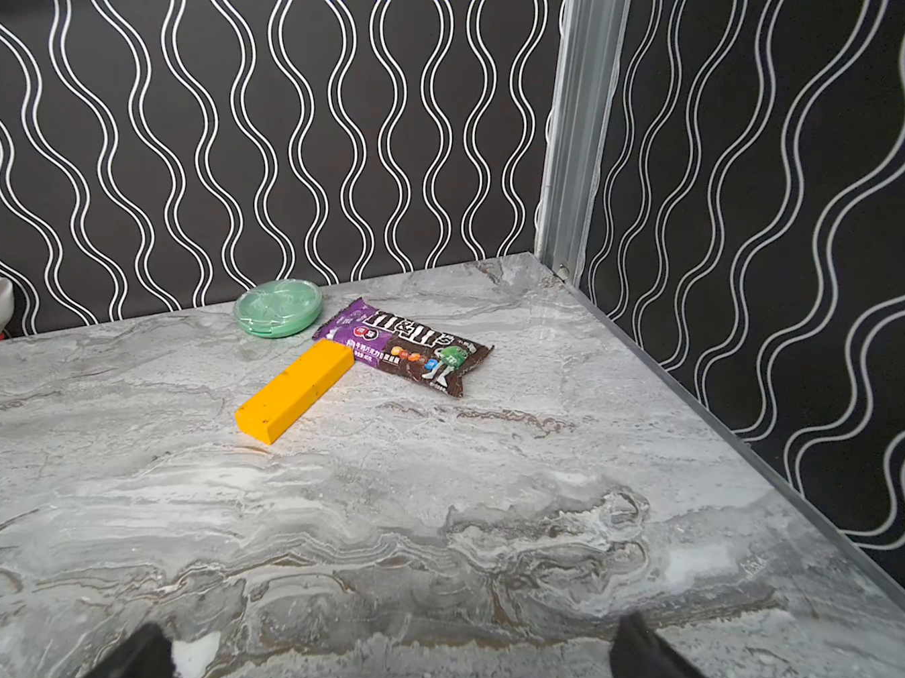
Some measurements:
Question: From the camera, how far is the purple candy packet near <398, 345>, in m? Reply in plain English.
Answer: In camera coordinates, the purple candy packet near <398, 345> has a depth of 0.325m.

Question: What's the green lid near <277, 308>'s width, in m? Reply in plain English.
Answer: The breadth of the green lid near <277, 308> is about 0.072m.

Question: what depth is the yellow block near <263, 417> at
(in m) Reply in plain English.
Answer: The z-distance from the camera to the yellow block near <263, 417> is 0.282m.

